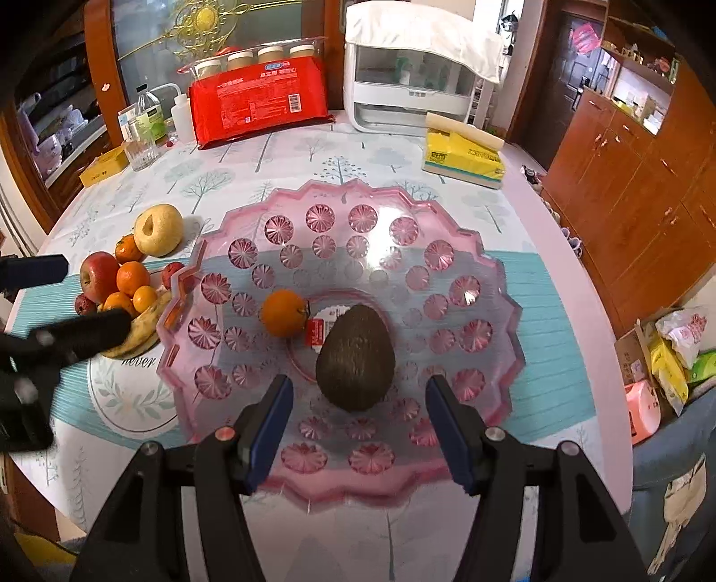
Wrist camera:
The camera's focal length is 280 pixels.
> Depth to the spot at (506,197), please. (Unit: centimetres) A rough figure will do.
Close to 39 centimetres.
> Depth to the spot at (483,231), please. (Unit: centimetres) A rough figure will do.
Close to 34 centimetres.
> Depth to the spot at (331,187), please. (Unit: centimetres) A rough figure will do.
Close to 26 centimetres.
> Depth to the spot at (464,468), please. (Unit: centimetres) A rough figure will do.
Close to 7 centimetres.
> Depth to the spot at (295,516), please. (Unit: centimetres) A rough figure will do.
Close to 16 centimetres.
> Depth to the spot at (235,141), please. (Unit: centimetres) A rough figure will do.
Close to 46 centimetres.
